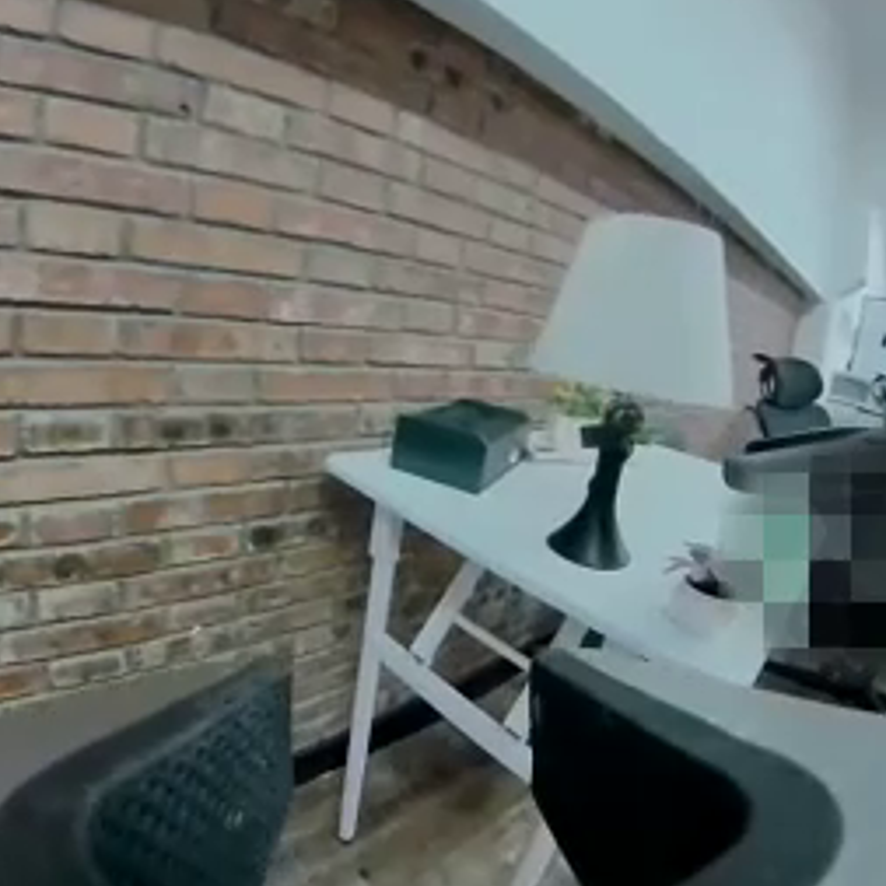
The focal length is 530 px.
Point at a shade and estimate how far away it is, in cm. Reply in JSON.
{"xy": [642, 323], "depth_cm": 47.0}
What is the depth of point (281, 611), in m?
0.842
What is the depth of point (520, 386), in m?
1.125
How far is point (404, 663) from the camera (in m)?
0.709
